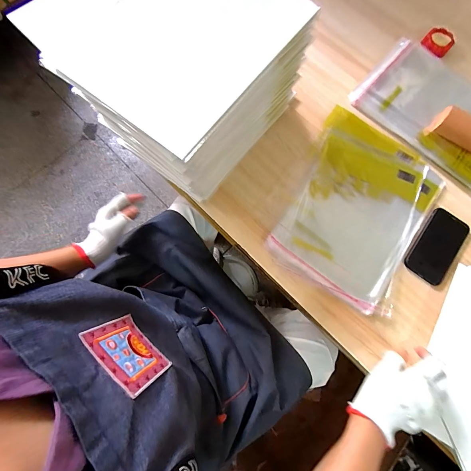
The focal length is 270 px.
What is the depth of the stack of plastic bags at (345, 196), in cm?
54.4
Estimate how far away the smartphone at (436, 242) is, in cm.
52.1
